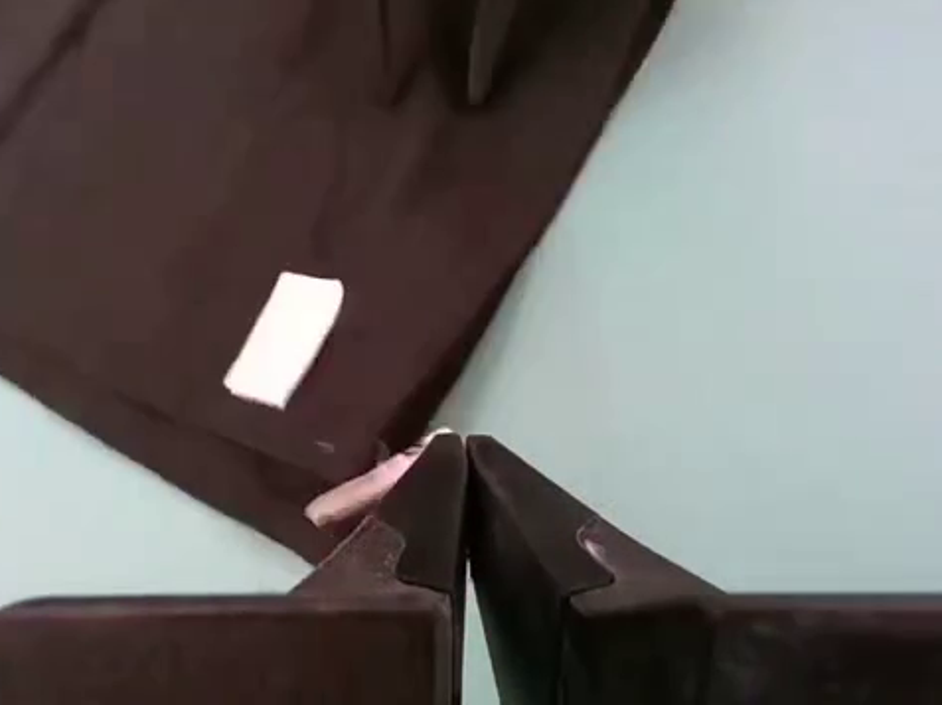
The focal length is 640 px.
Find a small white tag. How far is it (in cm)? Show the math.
Pixel: (271, 366)
Edges: (252, 399), (317, 279)
Size in pixels = √((317 - 252)² + (399 - 279)²) = 136 px
Real size ≈ 4.1 cm
Distance = focal length · real size / size in pixels = 640 · 4.1 / 136 = 19.3 cm
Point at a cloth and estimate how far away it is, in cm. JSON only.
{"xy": [78, 158], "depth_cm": 24.3}
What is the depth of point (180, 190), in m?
0.225
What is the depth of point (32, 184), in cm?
24.5
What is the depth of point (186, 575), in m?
0.177
